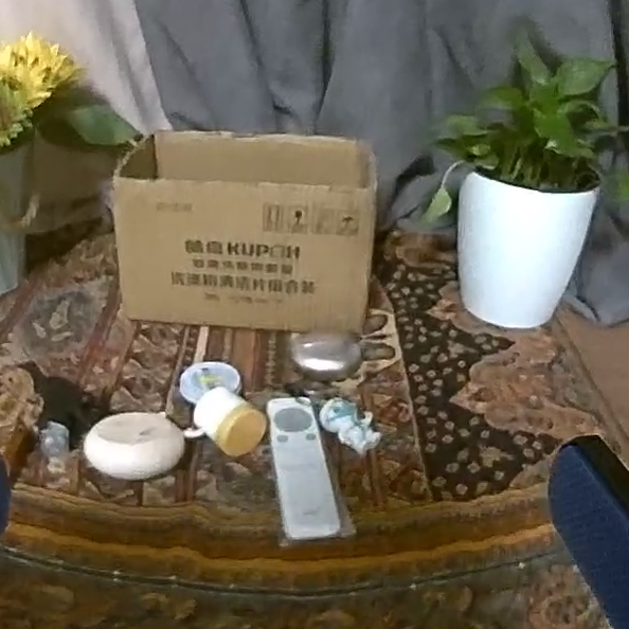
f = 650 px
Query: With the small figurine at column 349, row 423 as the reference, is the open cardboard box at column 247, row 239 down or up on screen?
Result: up
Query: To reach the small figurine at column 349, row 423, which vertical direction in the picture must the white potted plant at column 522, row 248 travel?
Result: down
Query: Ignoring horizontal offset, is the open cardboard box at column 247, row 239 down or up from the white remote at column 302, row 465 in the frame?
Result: up
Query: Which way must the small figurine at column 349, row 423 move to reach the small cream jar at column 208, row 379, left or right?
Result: left
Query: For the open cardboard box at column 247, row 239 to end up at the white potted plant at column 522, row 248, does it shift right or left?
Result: right
